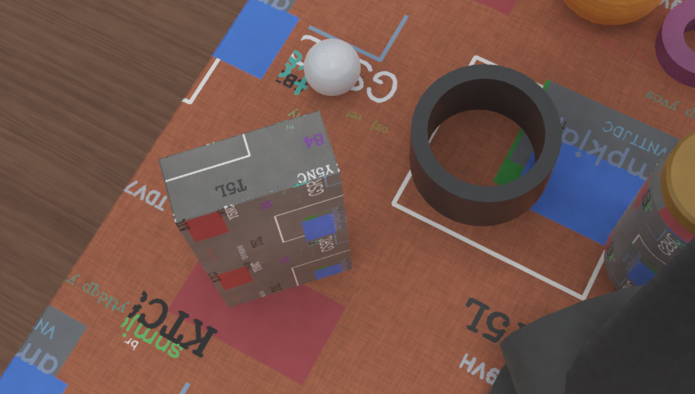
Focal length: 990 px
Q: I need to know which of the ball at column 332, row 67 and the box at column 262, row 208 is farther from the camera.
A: ball
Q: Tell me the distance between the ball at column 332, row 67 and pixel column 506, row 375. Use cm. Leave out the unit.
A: 23.5
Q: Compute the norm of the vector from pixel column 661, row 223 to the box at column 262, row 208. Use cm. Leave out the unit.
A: 21.3
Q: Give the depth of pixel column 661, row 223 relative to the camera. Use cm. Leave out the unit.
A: 52.9
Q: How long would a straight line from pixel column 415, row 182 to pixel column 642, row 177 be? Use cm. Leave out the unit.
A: 15.6
